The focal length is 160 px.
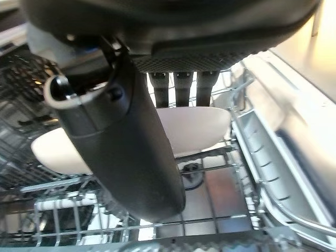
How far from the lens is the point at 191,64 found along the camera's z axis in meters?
0.070

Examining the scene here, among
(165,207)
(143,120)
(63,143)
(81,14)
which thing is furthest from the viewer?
(63,143)

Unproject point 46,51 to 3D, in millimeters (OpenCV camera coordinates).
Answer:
(-34, -23, 45)

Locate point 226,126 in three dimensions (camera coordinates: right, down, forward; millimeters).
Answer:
(46, -4, 125)

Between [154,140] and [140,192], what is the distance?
1.12 inches

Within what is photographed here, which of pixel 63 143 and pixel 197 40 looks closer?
pixel 197 40

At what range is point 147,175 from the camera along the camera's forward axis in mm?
71

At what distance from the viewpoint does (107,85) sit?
48 millimetres

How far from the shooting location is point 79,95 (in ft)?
0.172

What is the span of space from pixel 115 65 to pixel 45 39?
0.062 ft

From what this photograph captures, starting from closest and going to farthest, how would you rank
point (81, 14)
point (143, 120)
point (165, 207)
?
1. point (81, 14)
2. point (143, 120)
3. point (165, 207)

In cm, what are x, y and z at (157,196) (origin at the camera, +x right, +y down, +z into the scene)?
(-0.5, 3.3, 8.2)

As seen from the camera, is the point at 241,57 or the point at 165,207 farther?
the point at 165,207

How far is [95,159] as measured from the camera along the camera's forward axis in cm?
6.0

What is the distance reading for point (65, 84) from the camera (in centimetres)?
5.0

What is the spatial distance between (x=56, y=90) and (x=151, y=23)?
3.5 cm

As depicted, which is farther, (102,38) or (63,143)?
(63,143)

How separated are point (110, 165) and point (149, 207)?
0.039 meters

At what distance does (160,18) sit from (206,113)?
85mm

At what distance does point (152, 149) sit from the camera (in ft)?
0.218

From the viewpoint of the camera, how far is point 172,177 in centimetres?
8.2

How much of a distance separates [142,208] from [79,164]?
0.277 ft

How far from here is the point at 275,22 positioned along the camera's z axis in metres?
0.045
